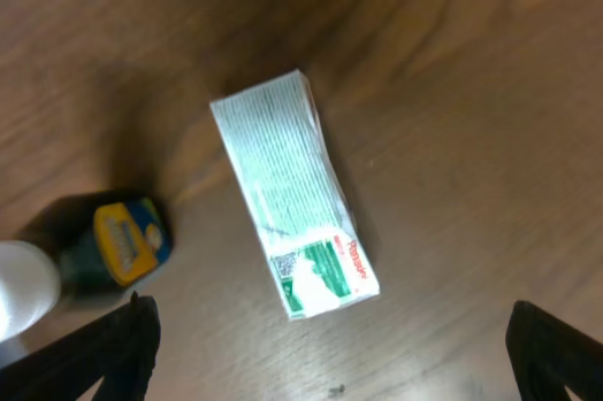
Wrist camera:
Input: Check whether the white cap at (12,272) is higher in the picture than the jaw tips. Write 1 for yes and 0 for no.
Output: 1
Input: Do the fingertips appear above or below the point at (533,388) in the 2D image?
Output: above
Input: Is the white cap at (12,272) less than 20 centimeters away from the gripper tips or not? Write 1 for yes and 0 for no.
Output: 1
